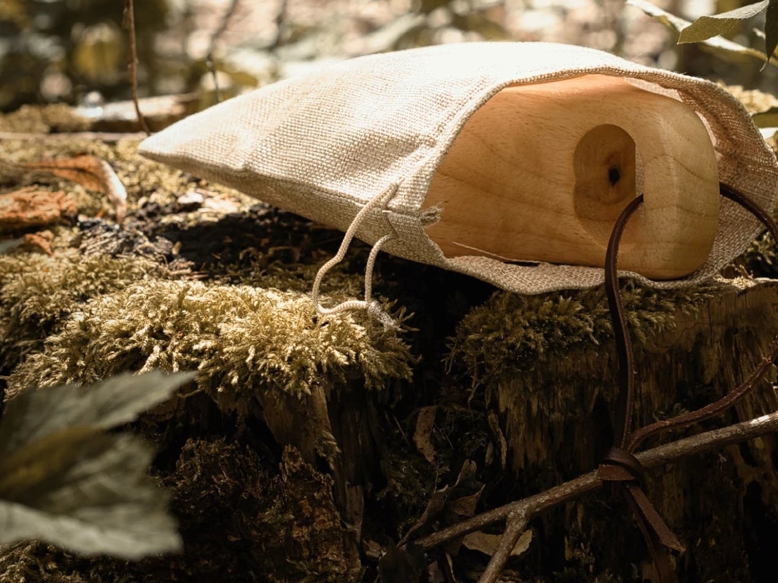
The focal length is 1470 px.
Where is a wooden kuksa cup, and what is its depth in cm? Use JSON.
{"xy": [581, 179], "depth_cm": 46.4}
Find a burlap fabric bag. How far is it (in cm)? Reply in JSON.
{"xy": [408, 132], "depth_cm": 43.6}
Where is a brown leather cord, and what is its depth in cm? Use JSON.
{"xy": [625, 435], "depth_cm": 42.2}
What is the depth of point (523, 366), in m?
0.445
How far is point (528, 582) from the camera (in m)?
0.439
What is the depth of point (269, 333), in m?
0.427
